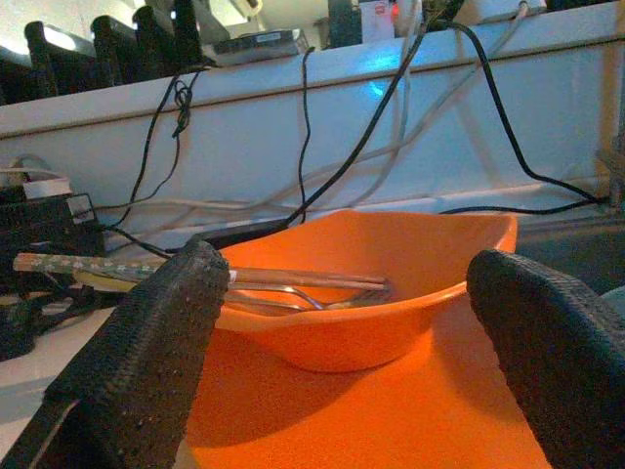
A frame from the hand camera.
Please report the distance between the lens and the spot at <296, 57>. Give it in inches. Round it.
19 in, roughly.
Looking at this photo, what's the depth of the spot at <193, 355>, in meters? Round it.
0.08 m, roughly.
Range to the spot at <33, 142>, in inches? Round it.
Roughly 22 in.
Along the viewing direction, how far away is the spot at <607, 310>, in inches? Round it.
About 3 in.
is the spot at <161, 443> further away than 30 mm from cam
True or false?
true
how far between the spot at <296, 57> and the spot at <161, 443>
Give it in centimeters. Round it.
Estimated: 48 cm.
